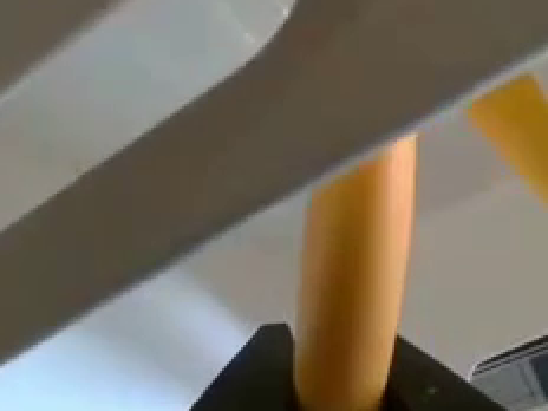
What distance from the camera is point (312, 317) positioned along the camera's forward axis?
0.08 m

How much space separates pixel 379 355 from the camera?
8.2cm

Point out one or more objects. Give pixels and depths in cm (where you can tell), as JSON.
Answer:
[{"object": "orange handle", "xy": [343, 353], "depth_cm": 8.1}, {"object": "orange-handled utensil", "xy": [346, 270]}]

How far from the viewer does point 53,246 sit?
0.263 ft

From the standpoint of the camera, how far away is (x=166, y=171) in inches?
2.98
